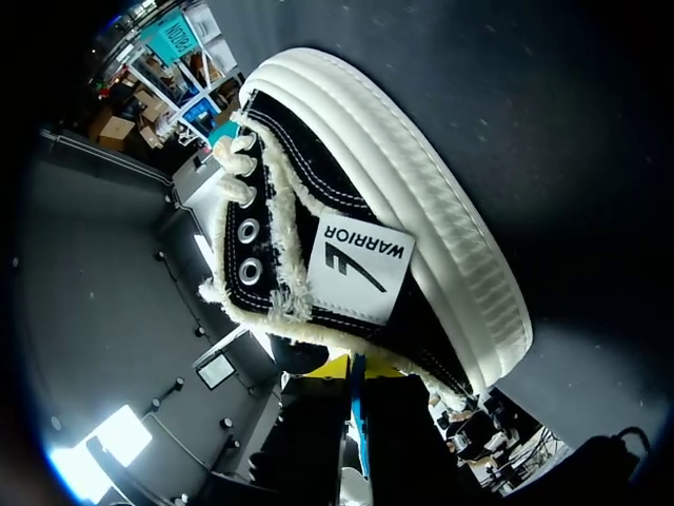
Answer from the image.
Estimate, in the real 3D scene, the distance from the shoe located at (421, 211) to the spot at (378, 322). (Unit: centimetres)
4.2 cm.

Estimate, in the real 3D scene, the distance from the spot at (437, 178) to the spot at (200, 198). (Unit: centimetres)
372.2 cm.

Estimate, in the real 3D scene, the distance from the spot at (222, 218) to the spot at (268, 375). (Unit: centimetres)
353.6 cm.

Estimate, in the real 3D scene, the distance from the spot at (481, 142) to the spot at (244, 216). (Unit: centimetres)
10.0 cm.

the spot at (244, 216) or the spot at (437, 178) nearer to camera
The spot at (437, 178).

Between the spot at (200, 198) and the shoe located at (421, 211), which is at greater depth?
The spot at (200, 198).

